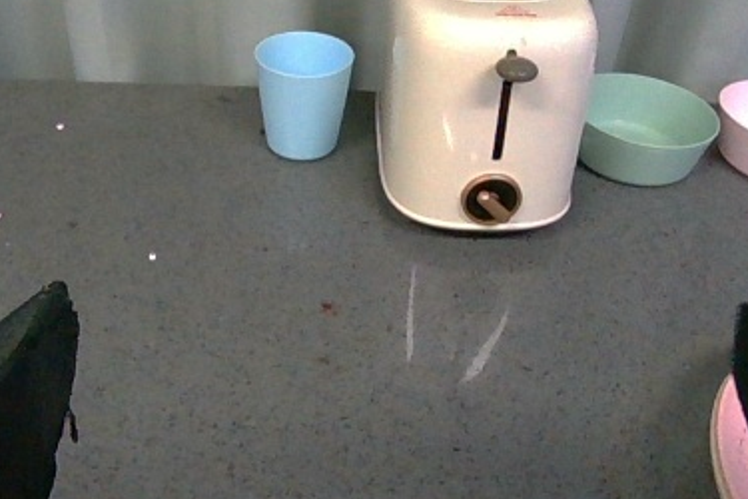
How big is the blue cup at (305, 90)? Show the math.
True size ≈ 10.2 cm
Edge pixels: (305, 32), (305, 158)
Apparent size = 158 - 32 = 126 px
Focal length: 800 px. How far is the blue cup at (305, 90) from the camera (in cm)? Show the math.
Distance from the camera = focal length * true size / apparent size = 800 * 10.2 / 126 = 64.8 cm
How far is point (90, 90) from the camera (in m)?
0.730
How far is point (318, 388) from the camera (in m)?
0.442
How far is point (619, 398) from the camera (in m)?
0.442
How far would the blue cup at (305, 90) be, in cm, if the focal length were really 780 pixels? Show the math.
Distance from the camera = focal length * true size / apparent size = 780 * 10.2 / 126 = 63.1 cm
